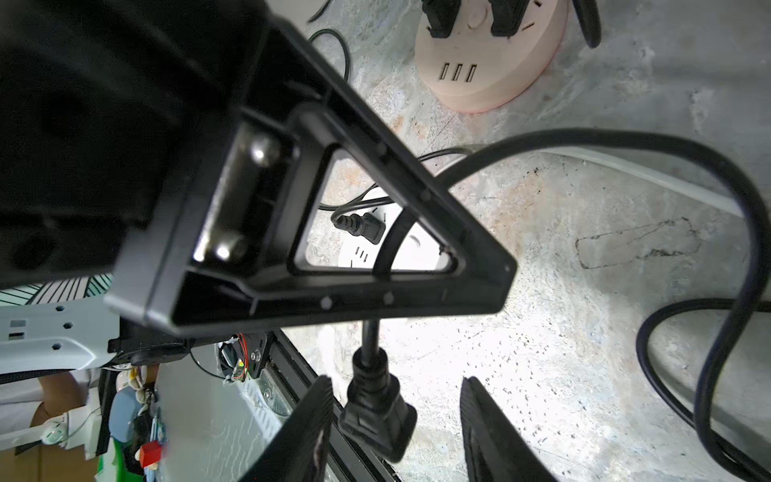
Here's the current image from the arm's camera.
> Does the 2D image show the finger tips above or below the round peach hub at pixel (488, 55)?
below
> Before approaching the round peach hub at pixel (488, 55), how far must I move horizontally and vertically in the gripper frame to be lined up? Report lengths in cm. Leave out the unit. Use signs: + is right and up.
[+6.7, +11.0]
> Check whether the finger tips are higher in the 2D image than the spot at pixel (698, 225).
no
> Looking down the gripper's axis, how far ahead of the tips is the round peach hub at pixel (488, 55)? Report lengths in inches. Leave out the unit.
6.5
